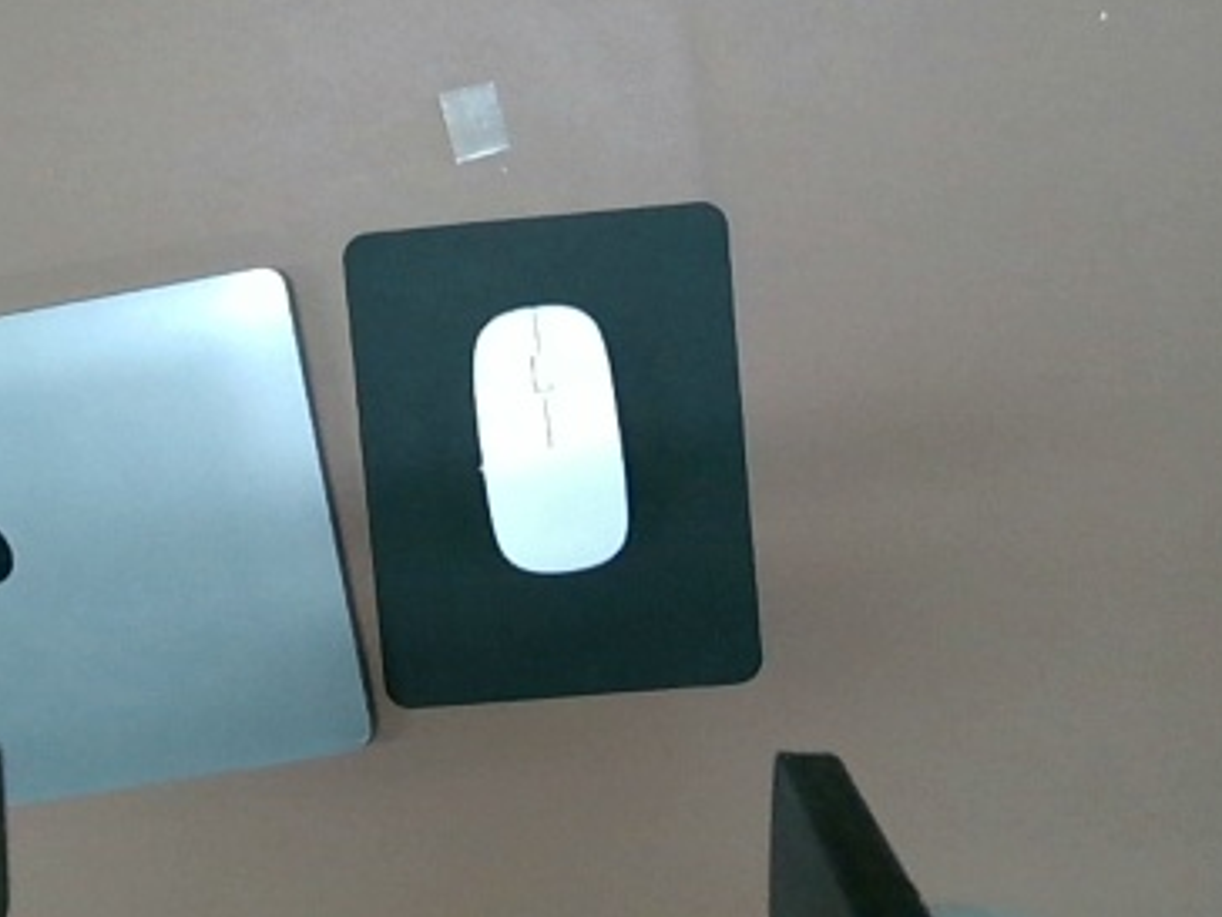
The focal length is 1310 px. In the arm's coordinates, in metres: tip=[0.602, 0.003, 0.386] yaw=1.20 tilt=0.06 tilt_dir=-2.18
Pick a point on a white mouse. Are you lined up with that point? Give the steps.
White mouse: pixel (542, 374)
Spot straight below the gripper: (502, 370)
Error right in the picture ≈ 0.017 m
Error up in the picture ≈ -0.002 m
Picture right, in the arm's axes = (cos(yaw), sin(yaw)) = (cos(1.20), sin(1.20)) = (0.362, 0.932)
Picture up, in the arm's axes = (-sin(yaw), cos(yaw)) = (-0.932, 0.362)
Move = error right · picture right + error up · picture up = 0.017 · (0.362, 0.932) + (-0.002) · (-0.932, 0.362) = (0.008, 0.015) m
New position = tip + move = (0.602, 0.003) + (0.008, 0.015) = (0.610, 0.018) m
Distance to move = √(0.008² + 0.015²) = 0.017 m
Lined up (within 0.02 m)? 0.017 < 0.02, so yes
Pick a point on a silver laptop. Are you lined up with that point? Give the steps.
Silver laptop: pixel (41, 529)
Spot straight below the gripper: (502, 370)
Error right in the picture ≈ -0.199 m
Error up in the picture ≈ -0.065 m
Picture right, in the arm's axes = (cos(yaw), sin(yaw)) = (cos(1.20), sin(1.20)) = (0.362, 0.932)
Picture up, in the arm's axes = (-sin(yaw), cos(yaw)) = (-0.932, 0.362)
Move = error right · picture right + error up · picture up = -0.199 · (0.362, 0.932) + (-0.065) · (-0.932, 0.362) = (-0.011, -0.209) m
New position = tip + move = (0.602, 0.003) + (-0.011, -0.209) = (0.591, -0.206) m
Distance to move = √((-0.011)² + (-0.209)²) = 0.209 m
Lined up (within 0.02 m)? 0.209 ≥ 0.02, so no
